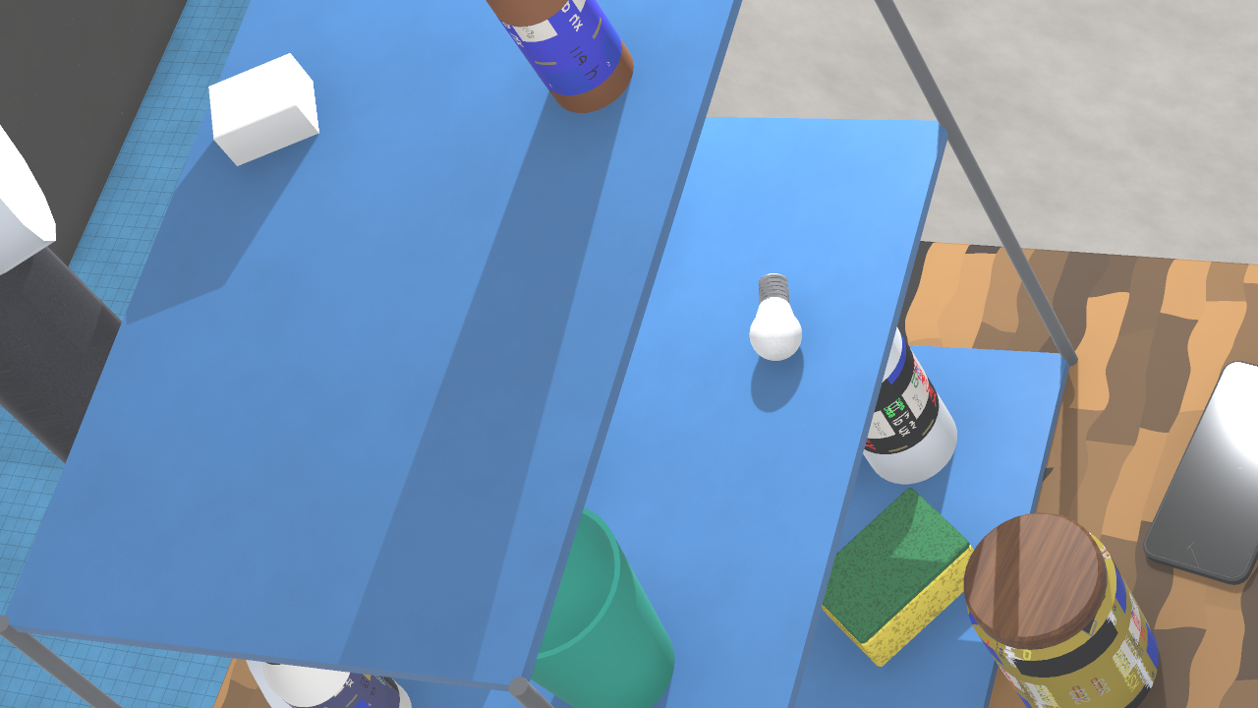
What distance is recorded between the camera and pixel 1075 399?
6.019 ft

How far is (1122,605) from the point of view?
164.8cm

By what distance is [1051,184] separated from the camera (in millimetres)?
2331

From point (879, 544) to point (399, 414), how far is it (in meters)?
0.519

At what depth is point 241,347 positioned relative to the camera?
4.581 ft

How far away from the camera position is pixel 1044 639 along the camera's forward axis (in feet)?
5.308

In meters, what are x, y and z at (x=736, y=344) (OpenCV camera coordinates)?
(0.060, -0.005, 1.616)

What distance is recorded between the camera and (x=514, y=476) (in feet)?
4.245

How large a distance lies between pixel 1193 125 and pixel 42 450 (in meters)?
1.701

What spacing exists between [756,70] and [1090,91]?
0.277 metres

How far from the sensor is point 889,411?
5.808 ft

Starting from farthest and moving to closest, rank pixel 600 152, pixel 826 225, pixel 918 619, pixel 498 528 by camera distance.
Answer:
pixel 918 619 > pixel 826 225 > pixel 600 152 > pixel 498 528

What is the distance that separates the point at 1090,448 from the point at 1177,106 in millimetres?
452

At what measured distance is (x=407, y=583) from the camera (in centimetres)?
128.7

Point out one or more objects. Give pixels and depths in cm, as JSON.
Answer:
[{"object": "phone", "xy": [1215, 488], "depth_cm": 175.6}, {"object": "block", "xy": [263, 109], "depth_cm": 143.6}]

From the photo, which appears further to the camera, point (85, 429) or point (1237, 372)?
point (1237, 372)

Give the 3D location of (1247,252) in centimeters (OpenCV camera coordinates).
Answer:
(49.5, -8.1, 232.9)

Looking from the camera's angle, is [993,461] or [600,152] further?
[993,461]
